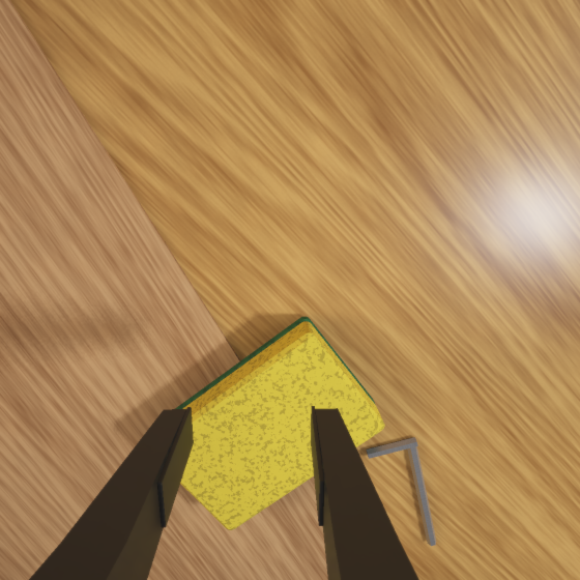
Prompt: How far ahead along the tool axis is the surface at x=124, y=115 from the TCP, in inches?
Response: 3.1 in ahead.

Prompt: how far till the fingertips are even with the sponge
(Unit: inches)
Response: That'd be 2.1 in.

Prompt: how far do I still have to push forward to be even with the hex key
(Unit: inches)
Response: Something like 3.2 in.

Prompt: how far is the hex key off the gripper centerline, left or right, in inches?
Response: Estimate: 3.1 in to the right.

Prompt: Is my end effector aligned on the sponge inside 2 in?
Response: Yep.

